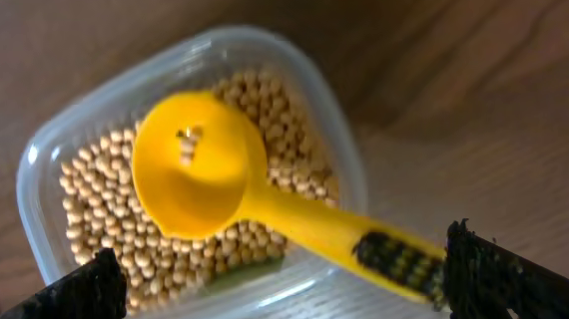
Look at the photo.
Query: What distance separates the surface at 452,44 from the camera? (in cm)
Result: 18.5 cm.
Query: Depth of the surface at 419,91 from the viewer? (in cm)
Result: 18.9 cm.
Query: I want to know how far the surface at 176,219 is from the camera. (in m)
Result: 0.155 m.
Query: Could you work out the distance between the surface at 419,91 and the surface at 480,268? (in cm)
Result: 13.1 cm.
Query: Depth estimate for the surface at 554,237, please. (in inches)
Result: 7.2 in.
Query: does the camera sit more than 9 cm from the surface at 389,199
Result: Yep.
